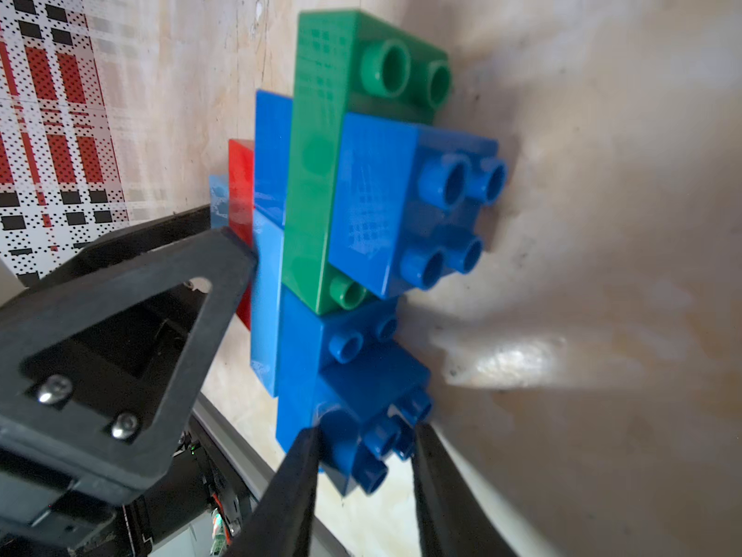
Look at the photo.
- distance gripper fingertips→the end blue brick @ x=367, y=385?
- 0.9 in
